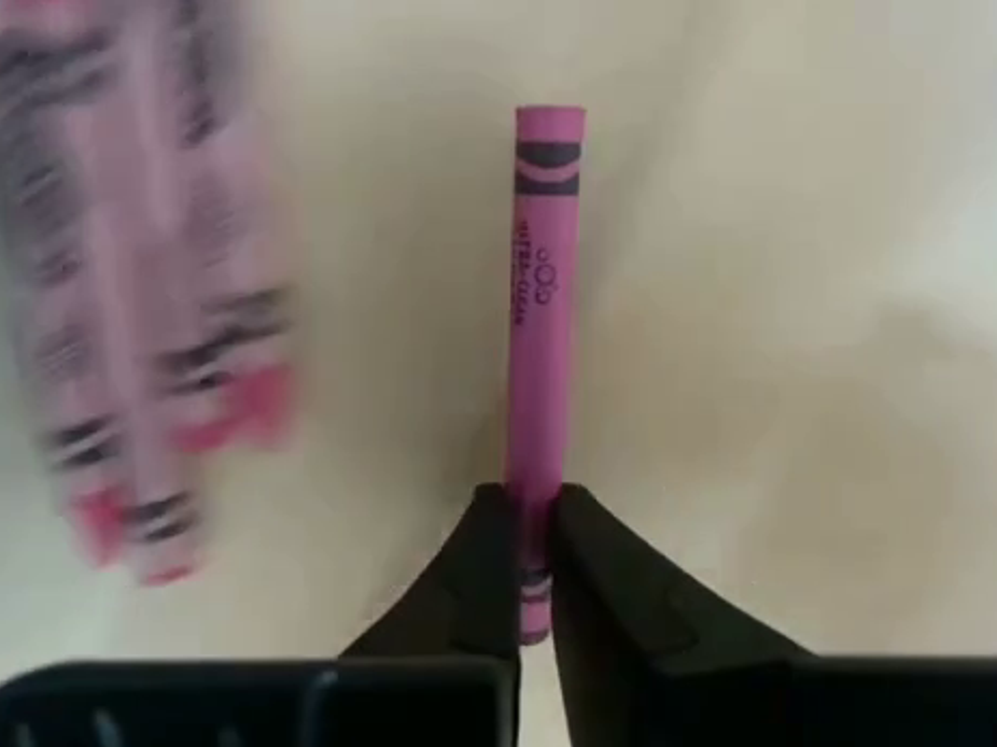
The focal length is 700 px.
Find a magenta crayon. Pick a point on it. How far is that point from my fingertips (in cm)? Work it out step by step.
Where the fingertips would meet: at (540, 508), depth ≈ 10.9 cm
Magenta crayon: at (535, 304), depth ≈ 9.1 cm
Ahead = object depth - fingertip depth = 9.1 - 10.9 = -1.8 cm
Right of the fingertips ≈ -0.2 cm
Down from the fingertips ≈ -3.0 cm
Straight-line distance = √(ahead² + right² + down²) = √((-1.8)² + (-0.2)² + (-3.0)²) = 3.5 cm
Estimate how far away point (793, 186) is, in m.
0.103
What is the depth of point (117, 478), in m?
0.098
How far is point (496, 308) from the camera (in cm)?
10.4
